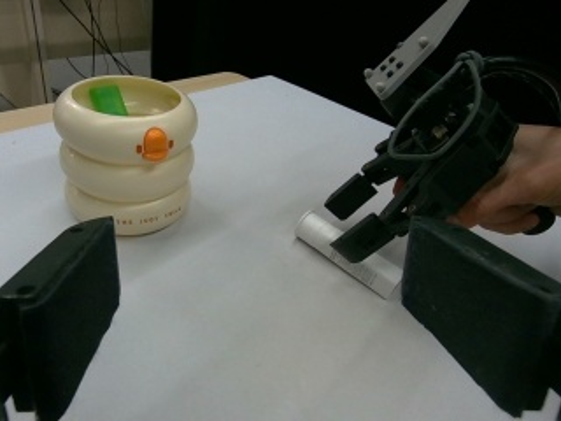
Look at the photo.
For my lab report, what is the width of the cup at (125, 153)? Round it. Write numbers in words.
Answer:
nine centimetres
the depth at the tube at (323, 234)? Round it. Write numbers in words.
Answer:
thirty centimetres
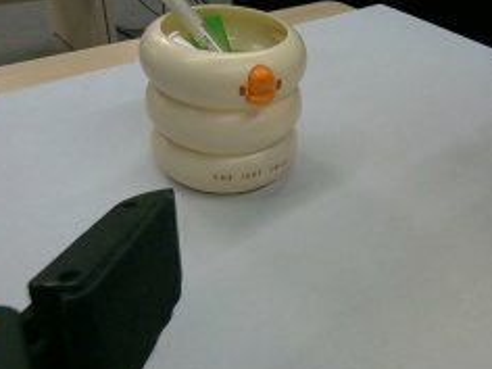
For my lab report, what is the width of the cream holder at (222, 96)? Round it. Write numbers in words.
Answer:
nine centimetres
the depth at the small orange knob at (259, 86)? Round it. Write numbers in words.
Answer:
twenty-five centimetres
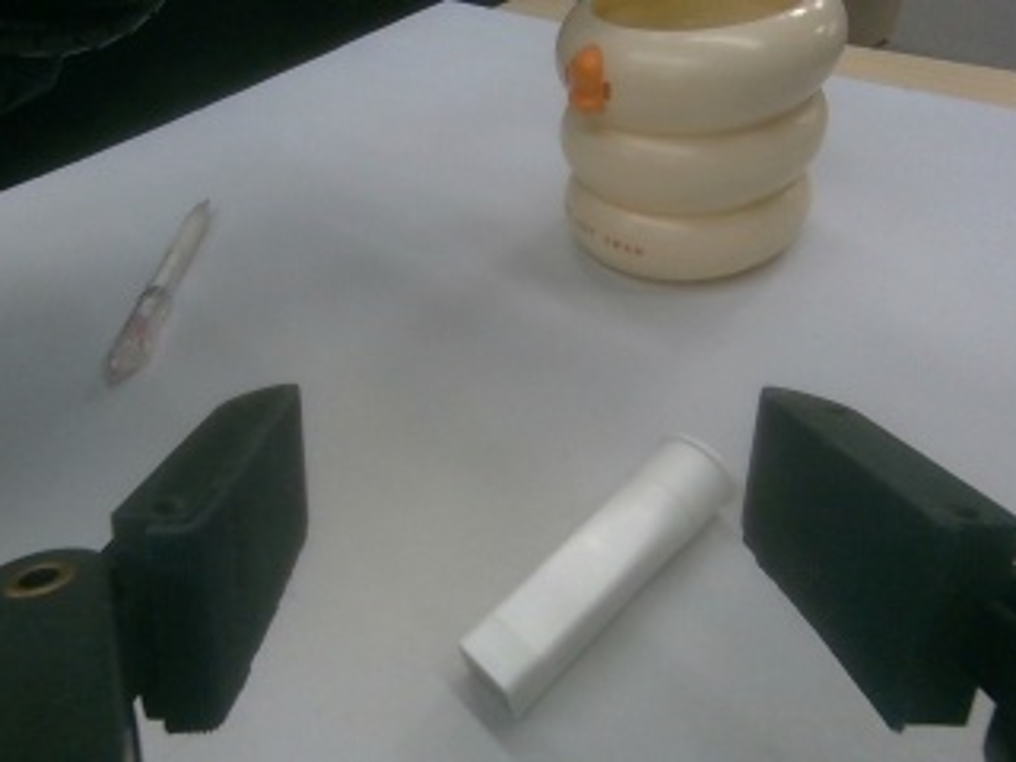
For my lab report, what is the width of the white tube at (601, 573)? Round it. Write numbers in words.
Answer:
two centimetres
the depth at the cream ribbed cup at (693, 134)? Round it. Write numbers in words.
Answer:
twenty-four centimetres
